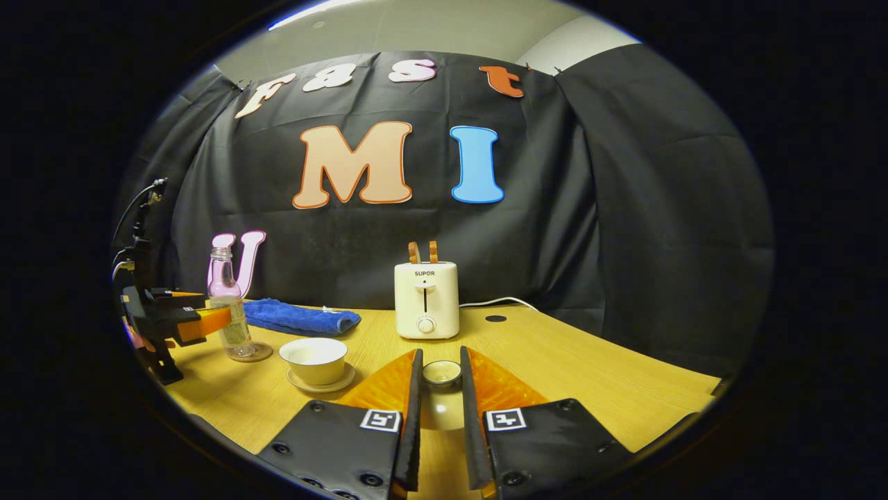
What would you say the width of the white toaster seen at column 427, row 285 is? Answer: ~13.3 cm
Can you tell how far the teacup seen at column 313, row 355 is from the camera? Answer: ~24.9 cm
